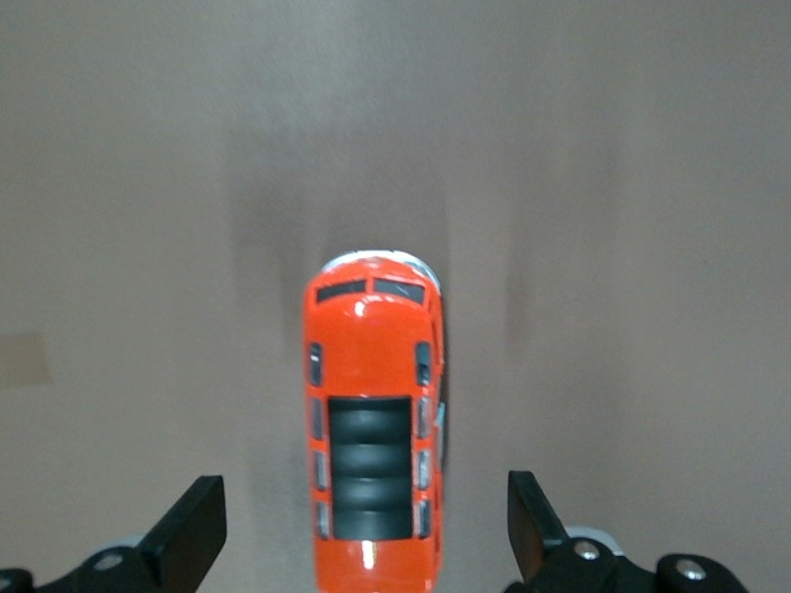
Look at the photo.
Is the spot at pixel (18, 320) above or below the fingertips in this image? above
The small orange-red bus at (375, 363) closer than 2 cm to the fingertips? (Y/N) N
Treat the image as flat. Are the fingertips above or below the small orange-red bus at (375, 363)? below
